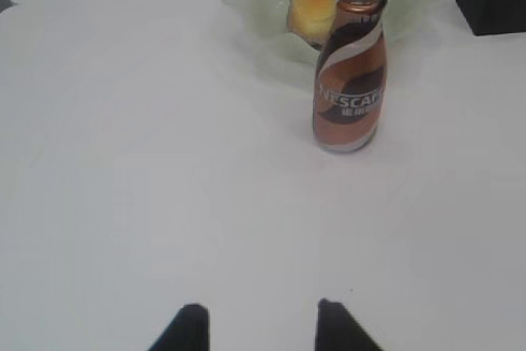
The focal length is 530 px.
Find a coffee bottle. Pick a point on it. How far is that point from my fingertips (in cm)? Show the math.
Where the fingertips would meet: at (262, 341), depth ≈ 12.0 cm
Coffee bottle: at (350, 69), depth ≈ 40.4 cm
Ahead = object depth − fingertip depth = 40.4 − 12.0 = 28.4 cm
Right of the fingertips ≈ 7.3 cm
Down from the fingertips ≈ -13.3 cm
Distance = √(ahead² + right² + down²) = √(28.4² + 7.3² + (-13.3)²) = 32.2 cm
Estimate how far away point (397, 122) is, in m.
0.494
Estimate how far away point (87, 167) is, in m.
0.478
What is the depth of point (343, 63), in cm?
40.3
